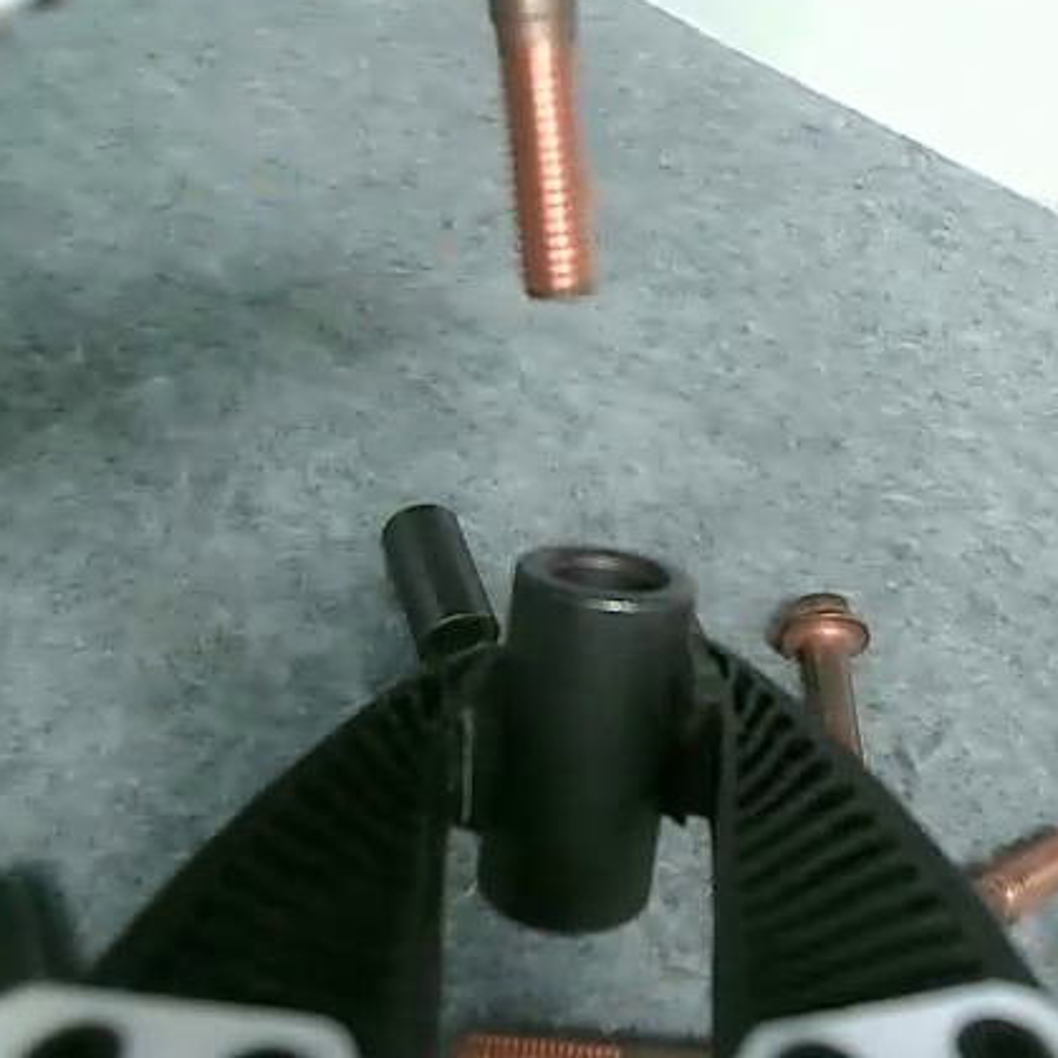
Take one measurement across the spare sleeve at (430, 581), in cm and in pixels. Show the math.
Real size ≈ 1.7 cm
Edges: (397, 594), (472, 565)
Apparent size = √((472 − 397)² + (594 − 565)²) = 80 px
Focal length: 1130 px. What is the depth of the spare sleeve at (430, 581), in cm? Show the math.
Distance from the camera = focal length × real size ÷ apparent size = 1130 × 1.7 ÷ 80 = 24.0 cm
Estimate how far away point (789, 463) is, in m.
0.312
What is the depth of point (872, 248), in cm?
41.1
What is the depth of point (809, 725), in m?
0.109
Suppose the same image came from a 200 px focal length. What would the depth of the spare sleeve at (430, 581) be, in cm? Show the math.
Distance from the camera = focal length × real size ÷ apparent size = 200 × 1.7 ÷ 80 = 4.2 cm
